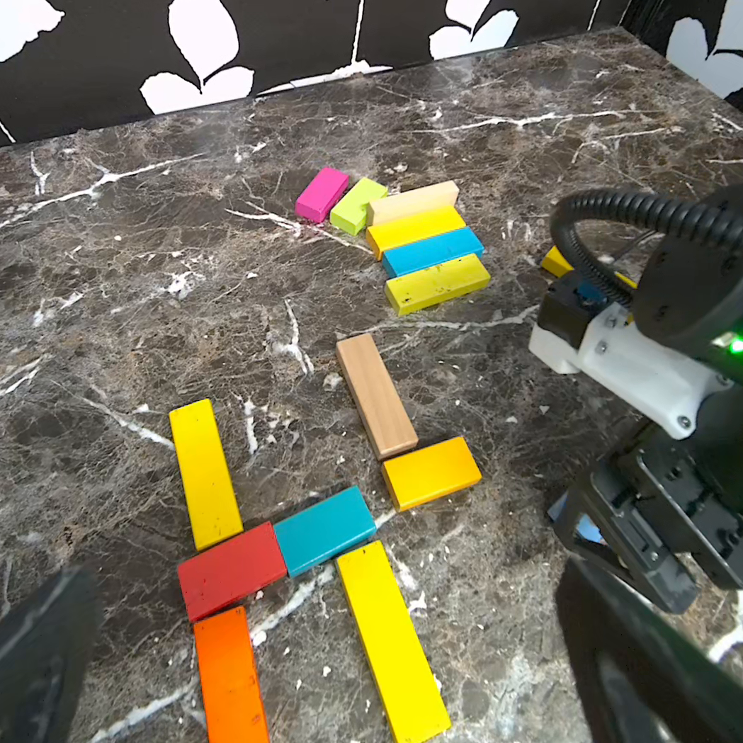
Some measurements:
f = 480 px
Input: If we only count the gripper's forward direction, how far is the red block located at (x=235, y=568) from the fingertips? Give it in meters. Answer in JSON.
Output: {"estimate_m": 0.125}
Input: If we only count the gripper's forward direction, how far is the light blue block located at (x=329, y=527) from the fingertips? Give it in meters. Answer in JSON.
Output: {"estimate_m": 0.145}
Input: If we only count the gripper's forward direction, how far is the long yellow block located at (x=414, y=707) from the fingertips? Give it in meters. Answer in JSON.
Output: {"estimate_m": 0.072}
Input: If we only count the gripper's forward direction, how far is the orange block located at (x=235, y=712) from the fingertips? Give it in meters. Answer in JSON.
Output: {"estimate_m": 0.070}
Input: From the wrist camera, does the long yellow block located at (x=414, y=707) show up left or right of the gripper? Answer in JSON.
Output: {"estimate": "right"}
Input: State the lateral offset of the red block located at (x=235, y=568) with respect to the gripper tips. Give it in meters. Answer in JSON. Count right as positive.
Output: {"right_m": -0.050}
